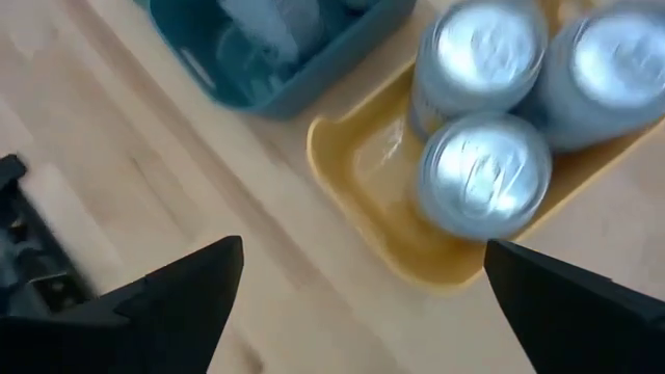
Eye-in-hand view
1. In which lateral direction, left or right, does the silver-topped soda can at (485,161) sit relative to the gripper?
Right.
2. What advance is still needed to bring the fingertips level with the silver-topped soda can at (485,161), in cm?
About 6.3 centimetres.
